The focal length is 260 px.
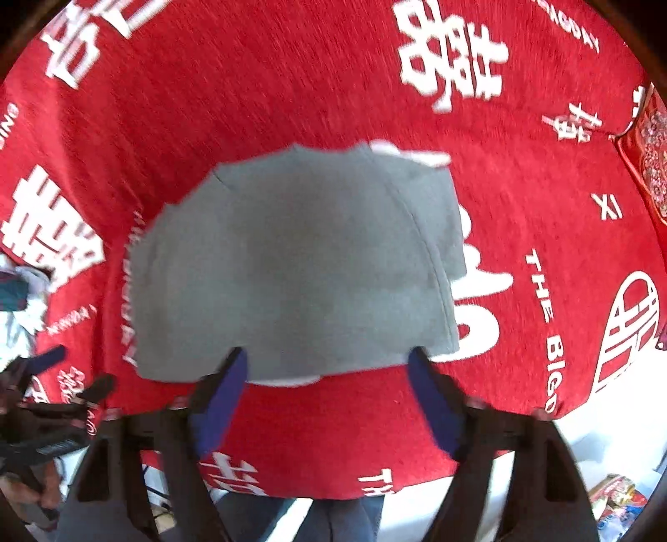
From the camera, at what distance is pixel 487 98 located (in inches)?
10.36

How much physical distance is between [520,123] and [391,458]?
22.34 inches

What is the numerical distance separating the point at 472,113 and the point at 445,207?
0.19m

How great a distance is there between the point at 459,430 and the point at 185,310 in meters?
0.36

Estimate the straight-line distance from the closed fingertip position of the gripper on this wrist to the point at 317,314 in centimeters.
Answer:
16.6

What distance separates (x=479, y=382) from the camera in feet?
0.85

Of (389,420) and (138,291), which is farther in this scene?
(138,291)

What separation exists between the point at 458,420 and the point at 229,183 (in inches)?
15.27

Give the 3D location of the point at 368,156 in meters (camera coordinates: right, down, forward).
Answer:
(0.056, -0.180, 0.326)

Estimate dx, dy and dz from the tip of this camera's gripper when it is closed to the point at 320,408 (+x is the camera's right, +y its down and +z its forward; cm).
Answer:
(-1.0, 10.8, 14.5)

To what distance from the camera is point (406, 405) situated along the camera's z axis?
0.26 m

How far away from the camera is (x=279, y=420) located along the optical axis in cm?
27.8

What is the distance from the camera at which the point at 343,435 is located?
0.872ft

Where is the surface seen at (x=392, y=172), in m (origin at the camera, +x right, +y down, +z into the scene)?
(0.087, -0.152, 0.319)

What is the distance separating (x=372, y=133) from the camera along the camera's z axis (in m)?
0.33

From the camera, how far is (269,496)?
26.9 cm

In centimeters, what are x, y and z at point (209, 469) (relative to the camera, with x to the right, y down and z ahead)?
(-17.8, 27.7, 27.9)

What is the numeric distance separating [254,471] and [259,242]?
317 millimetres

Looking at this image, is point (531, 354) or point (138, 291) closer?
point (531, 354)

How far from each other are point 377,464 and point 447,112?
499 mm

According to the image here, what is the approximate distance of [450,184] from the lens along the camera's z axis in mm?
311

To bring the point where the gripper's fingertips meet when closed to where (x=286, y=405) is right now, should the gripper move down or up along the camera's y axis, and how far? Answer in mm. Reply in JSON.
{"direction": "down", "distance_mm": 108}

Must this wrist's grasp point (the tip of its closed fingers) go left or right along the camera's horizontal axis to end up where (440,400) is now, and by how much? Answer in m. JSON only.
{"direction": "right", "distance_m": 0.040}

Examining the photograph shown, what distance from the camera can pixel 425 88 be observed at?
0.861 ft
